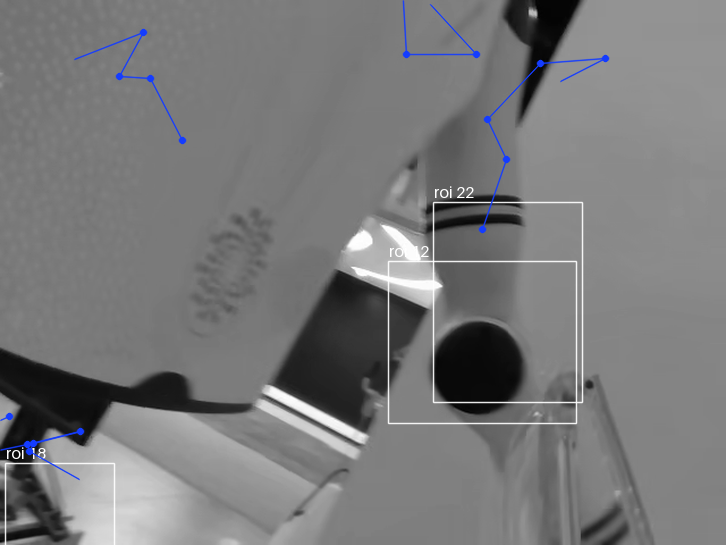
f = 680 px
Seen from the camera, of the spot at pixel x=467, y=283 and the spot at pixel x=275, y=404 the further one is the spot at pixel x=275, y=404.
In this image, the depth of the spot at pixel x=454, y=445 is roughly 76 centimetres.
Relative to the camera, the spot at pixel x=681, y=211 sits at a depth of 77 centimetres.
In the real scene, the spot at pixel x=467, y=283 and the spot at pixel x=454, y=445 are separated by 38 centimetres, point to point.
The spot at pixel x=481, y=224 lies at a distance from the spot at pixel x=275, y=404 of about 435 centimetres.
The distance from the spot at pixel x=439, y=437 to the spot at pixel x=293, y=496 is 318 centimetres.
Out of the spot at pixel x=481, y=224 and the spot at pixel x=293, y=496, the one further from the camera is the spot at pixel x=293, y=496.
